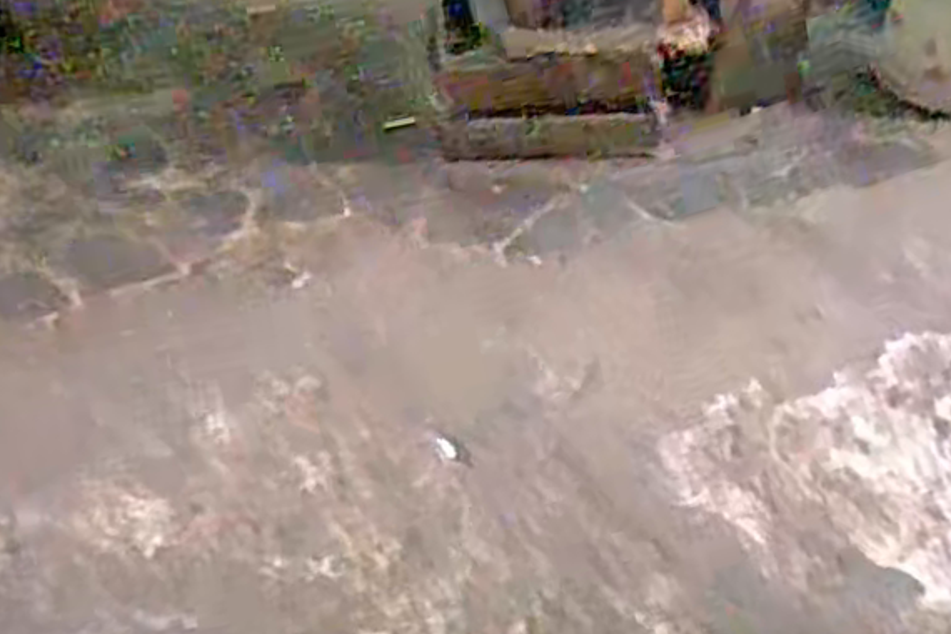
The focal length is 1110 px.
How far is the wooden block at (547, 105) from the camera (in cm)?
191.4
